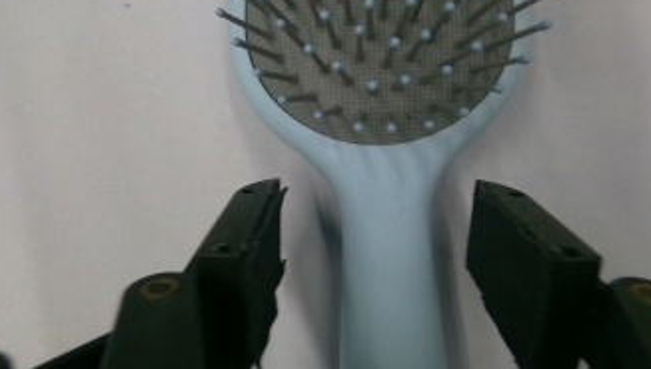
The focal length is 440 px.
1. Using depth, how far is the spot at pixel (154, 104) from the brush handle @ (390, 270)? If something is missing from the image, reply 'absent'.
3.2 inches
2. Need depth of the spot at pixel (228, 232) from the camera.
2.9 inches
